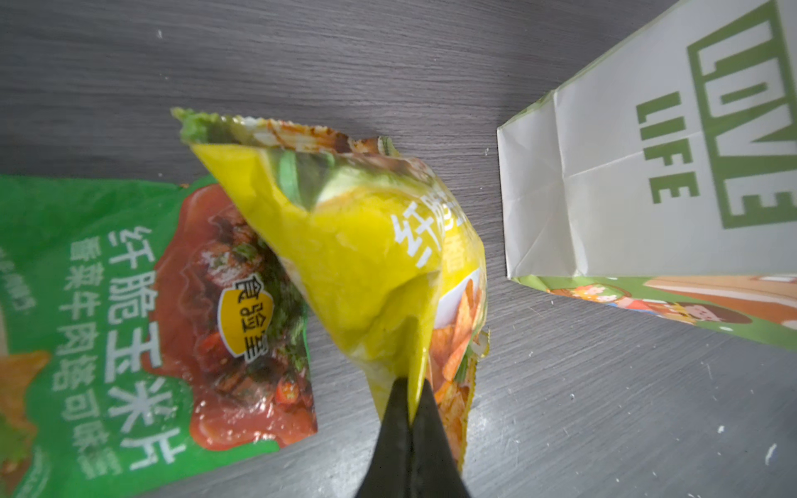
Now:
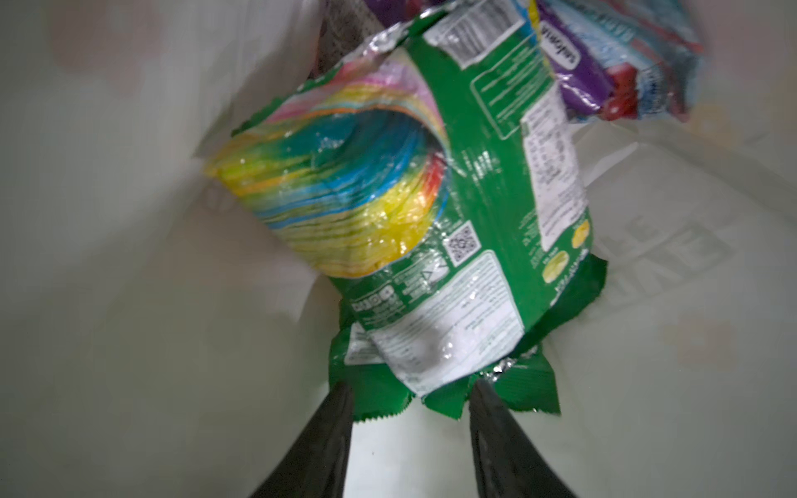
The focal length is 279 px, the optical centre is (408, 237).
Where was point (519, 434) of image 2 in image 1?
on the gripper
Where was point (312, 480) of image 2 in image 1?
on the gripper
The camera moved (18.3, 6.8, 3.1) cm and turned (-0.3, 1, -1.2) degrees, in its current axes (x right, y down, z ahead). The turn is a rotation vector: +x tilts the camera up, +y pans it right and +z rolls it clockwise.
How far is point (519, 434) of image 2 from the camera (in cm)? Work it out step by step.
Same point in image 1: it moves with the camera, so can't triangulate
Estimated depth ≈ 6.9 cm
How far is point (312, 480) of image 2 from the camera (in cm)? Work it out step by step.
Same point in image 1: it moves with the camera, so can't triangulate
Estimated depth ≈ 6.0 cm
